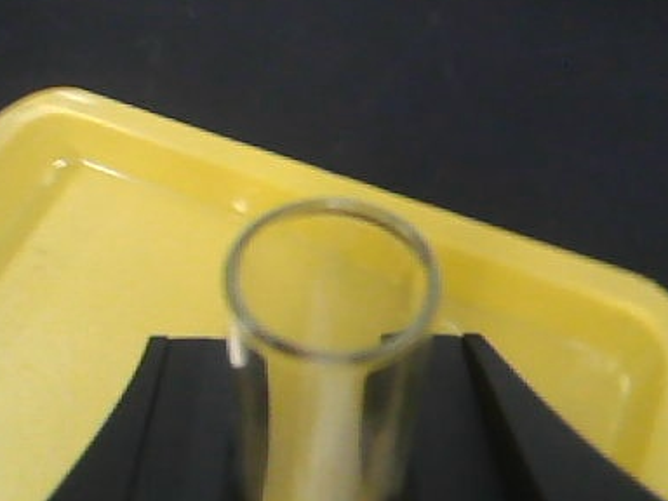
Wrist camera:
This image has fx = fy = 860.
How much distance separates the camera from the point at (620, 435)? Answer in a sentence.

I'd say 32.1 cm.

Distance of the point at (298, 40) from the lens? Answer in a sentence.

The point at (298, 40) sits about 44.8 cm away.

distance camera the point at (199, 195)
Answer in a sentence.

That's 40.3 cm.

